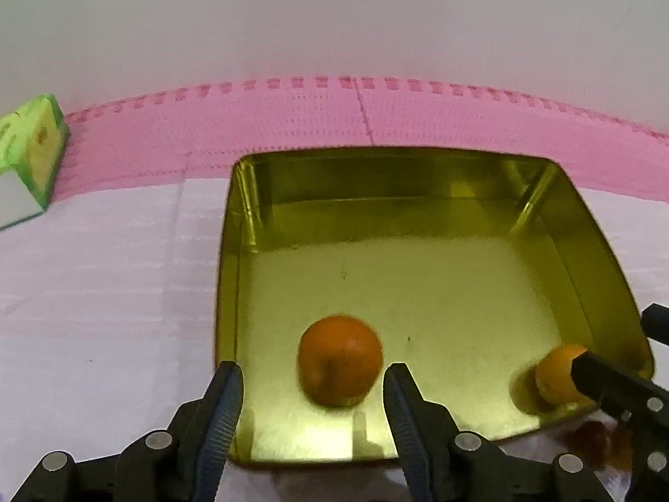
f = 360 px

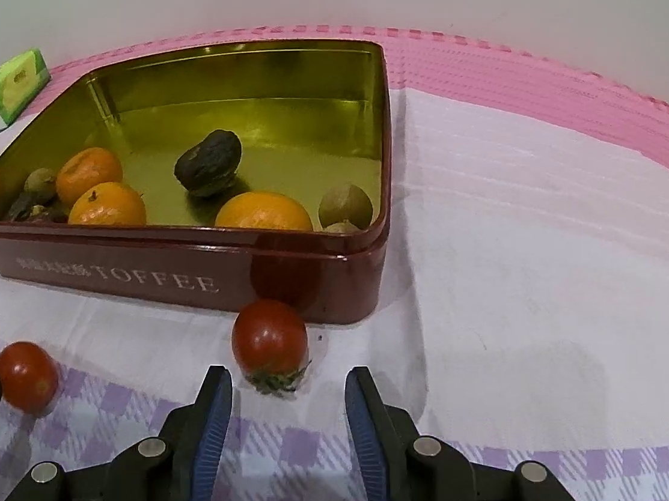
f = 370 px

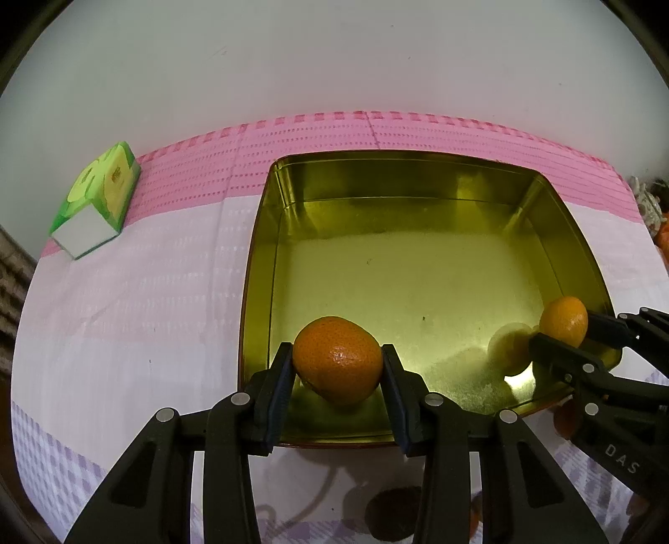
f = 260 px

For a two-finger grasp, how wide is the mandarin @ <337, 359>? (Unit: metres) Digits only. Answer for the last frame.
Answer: 0.04
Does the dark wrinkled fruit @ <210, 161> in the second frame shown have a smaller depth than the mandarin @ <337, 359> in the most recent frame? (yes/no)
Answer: No.
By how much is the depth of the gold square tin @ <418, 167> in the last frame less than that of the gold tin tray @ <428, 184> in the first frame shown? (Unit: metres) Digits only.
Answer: 0.07
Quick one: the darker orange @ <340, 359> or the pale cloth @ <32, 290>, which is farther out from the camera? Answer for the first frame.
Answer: pale cloth
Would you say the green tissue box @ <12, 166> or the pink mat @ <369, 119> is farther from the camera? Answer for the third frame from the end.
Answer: pink mat
